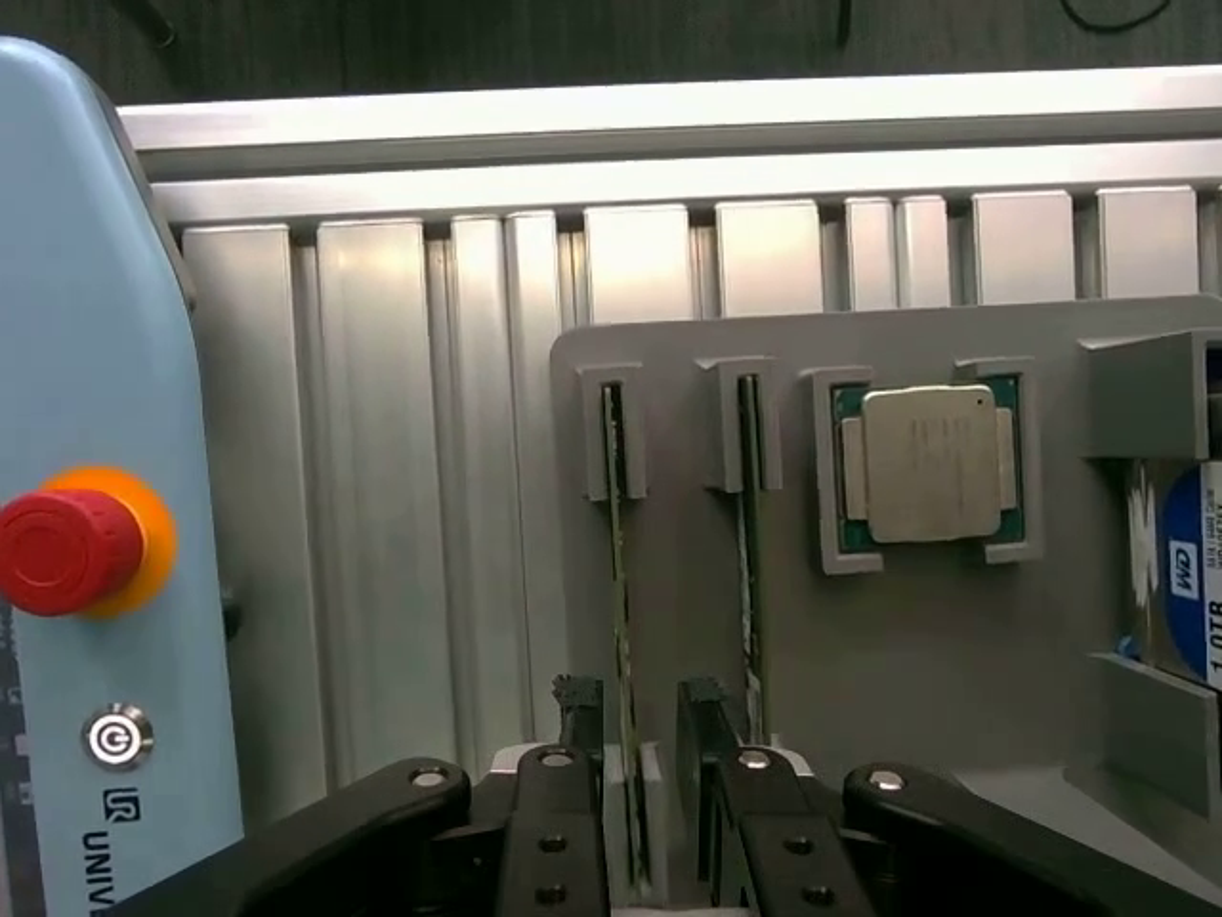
- How wide should I open the fingers to get around the square silver processor located at x=923, y=447?
a) 0.044 m b) 0.072 m
- a
- When you look at this photo, can you tell me which of the two, the red stop button located at x=69, y=543 or the square silver processor located at x=923, y=447, is positioned farther away from the camera that took it?
a) the square silver processor b) the red stop button
- a
- Calculate the distance from the square silver processor located at x=923, y=447 to the red stop button located at x=69, y=543.
a) 0.113 m b) 0.213 m c) 0.060 m d) 0.402 m
- b
